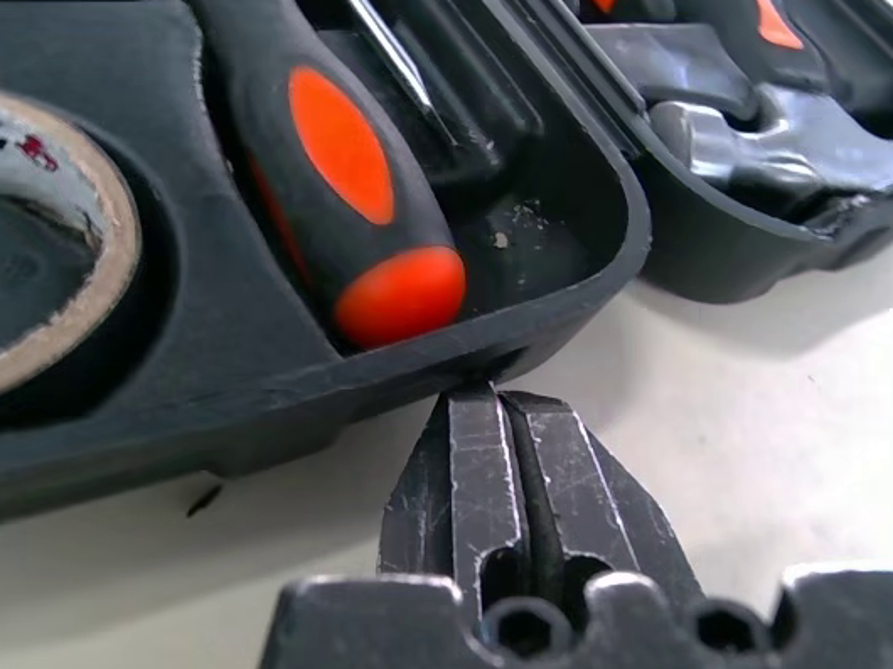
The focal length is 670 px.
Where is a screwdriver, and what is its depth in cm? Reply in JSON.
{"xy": [359, 219], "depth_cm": 10.1}
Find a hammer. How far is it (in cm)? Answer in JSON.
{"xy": [807, 149], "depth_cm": 14.7}
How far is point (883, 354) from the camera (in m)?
0.16
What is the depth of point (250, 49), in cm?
11.2
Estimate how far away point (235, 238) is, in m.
0.10
